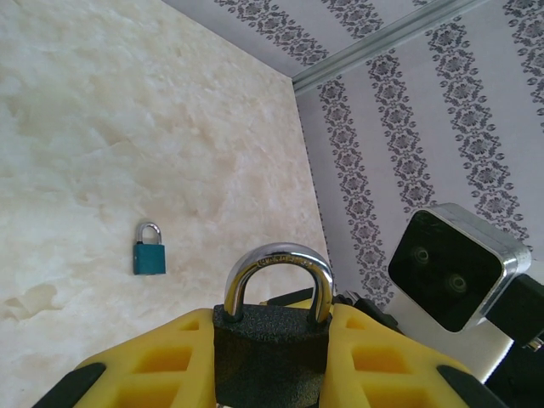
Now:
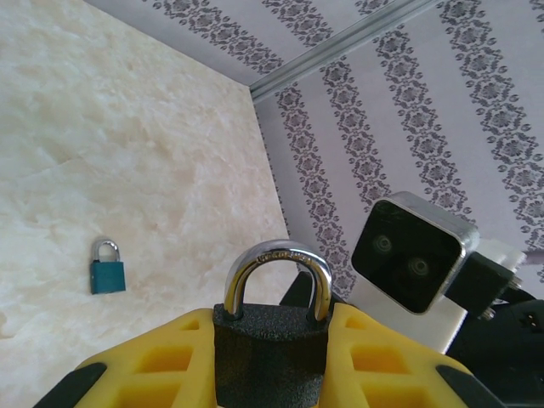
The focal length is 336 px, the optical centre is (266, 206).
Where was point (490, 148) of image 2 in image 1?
out of view
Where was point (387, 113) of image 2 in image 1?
[435, 110]
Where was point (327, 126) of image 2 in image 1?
[370, 121]
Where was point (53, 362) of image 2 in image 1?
[97, 337]
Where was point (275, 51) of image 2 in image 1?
[321, 42]
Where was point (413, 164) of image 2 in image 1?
[461, 165]
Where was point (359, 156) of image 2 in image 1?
[403, 154]
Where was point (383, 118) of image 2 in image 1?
[431, 115]
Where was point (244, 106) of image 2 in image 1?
[286, 98]
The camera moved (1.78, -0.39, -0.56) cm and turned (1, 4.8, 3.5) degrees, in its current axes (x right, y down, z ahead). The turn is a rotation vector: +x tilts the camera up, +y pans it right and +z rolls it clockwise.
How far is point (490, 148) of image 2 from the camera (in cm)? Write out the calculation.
In image 1: out of view, so can't triangulate
Estimated depth: about 63.6 cm
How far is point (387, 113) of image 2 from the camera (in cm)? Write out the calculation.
In image 1: (435, 110)
Lens distortion: small
Without the rotation = (435, 110) rotated by (-1, -4.8, -3.5) degrees = (395, 111)
Shift in x = 395 - 387 = 8 px, too small to triangulate
Estimated depth: about 73.6 cm
